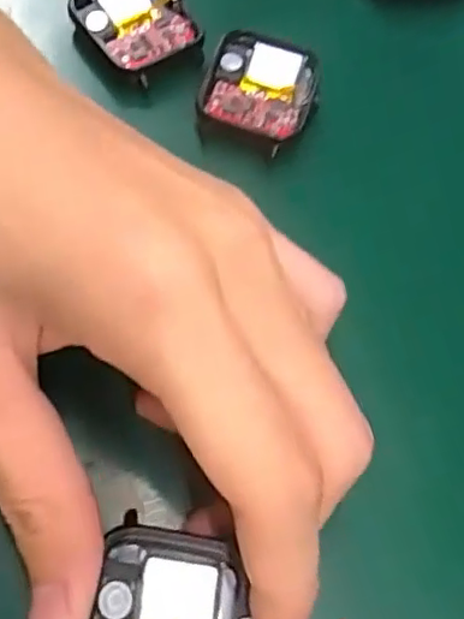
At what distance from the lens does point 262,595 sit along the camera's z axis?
148mm

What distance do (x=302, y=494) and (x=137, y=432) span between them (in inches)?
2.53

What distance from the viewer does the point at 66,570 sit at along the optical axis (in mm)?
149

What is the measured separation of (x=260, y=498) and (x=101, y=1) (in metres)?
0.18

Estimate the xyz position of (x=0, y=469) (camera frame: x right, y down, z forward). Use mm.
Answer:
(-49, 33, 150)

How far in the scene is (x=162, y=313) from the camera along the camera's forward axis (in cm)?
12.8

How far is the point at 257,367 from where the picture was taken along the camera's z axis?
0.456ft

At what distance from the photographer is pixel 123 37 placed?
0.23m

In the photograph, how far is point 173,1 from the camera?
0.24 meters

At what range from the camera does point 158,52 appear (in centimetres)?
23.0

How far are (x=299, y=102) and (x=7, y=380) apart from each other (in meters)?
0.14

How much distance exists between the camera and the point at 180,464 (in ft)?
0.63

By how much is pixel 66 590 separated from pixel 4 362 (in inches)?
1.89

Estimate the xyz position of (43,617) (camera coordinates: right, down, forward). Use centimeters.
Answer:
(-3.9, 6.1, 14.8)

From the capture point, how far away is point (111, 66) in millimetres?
226

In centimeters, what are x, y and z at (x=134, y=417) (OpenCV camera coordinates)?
(-2.7, 2.8, 18.9)
